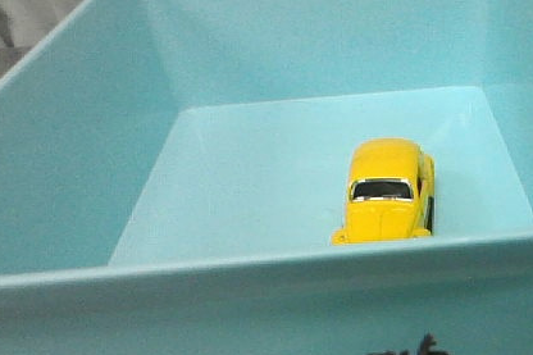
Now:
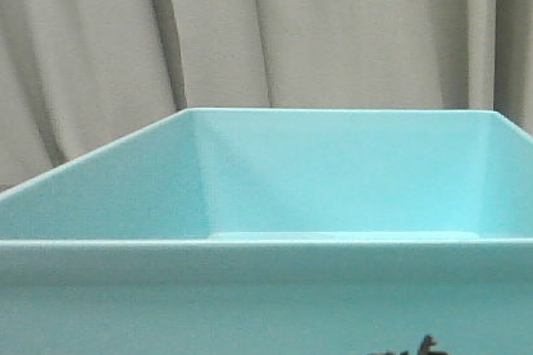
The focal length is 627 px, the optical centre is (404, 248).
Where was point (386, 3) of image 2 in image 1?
out of view
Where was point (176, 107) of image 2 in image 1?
out of view
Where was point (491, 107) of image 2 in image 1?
out of view
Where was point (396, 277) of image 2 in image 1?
[383, 278]
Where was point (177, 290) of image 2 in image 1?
[120, 314]
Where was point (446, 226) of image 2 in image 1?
[444, 79]
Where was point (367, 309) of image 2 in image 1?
[352, 311]
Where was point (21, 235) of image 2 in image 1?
out of view
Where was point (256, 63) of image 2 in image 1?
out of view
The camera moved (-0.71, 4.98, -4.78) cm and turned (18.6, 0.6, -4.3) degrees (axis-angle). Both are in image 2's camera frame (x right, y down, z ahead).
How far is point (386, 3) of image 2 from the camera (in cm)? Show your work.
In image 1: out of view, so can't triangulate
Depth by eye ~ 62.3 cm
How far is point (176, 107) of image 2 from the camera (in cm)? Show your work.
In image 1: out of view, so can't triangulate
Depth by eye ~ 65.7 cm
